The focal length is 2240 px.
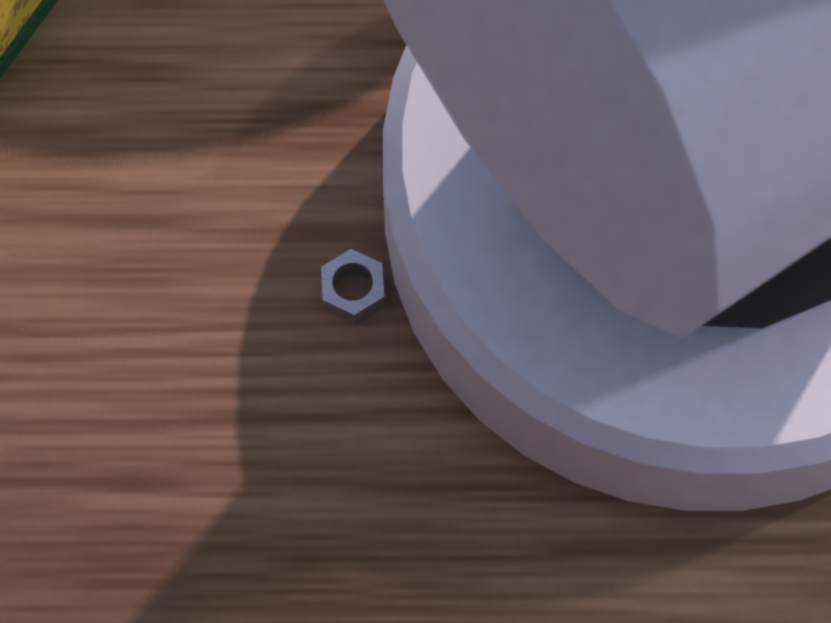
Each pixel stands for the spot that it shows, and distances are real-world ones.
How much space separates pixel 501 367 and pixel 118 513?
0.087 metres

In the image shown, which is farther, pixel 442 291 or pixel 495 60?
pixel 442 291

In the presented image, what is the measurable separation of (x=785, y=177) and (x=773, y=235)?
13 mm

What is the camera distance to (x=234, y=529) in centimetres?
45.6

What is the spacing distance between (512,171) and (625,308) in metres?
0.031

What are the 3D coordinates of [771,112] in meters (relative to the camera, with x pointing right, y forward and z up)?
(0.048, 0.302, 0.027)

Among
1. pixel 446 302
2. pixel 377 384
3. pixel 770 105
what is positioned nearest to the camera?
pixel 770 105

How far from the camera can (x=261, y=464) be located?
0.460 metres

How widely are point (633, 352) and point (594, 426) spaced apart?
17 mm

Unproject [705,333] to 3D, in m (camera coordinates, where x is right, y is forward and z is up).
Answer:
(0.056, 0.433, -0.004)

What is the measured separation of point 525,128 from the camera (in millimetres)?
354

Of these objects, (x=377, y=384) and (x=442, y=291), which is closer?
(x=442, y=291)

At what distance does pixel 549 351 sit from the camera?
1.416 feet

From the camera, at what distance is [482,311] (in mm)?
434

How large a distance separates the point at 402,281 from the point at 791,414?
3.28 inches

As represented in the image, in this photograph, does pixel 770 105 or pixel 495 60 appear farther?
pixel 495 60

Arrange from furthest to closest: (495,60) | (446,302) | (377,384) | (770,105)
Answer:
(377,384) > (446,302) > (495,60) > (770,105)

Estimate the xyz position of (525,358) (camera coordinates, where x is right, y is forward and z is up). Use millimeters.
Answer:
(21, 431, -9)

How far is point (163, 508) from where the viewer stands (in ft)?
1.500

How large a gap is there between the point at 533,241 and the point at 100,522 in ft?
0.347

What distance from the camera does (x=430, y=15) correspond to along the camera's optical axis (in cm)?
36.4

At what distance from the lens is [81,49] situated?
0.494 metres

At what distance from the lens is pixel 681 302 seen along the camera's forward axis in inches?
13.24
